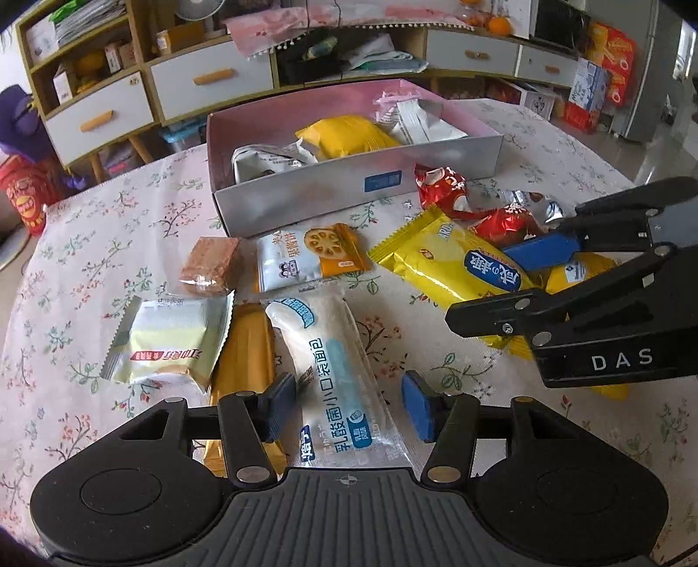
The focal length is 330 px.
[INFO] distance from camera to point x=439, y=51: 88.3 centimeters.
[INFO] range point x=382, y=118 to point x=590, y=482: 30.7 centimeters.
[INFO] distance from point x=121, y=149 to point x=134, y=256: 94.6 centimeters.
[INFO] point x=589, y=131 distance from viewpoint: 120.3 centimeters.
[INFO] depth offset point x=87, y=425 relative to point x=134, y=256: -8.7 centimeters.
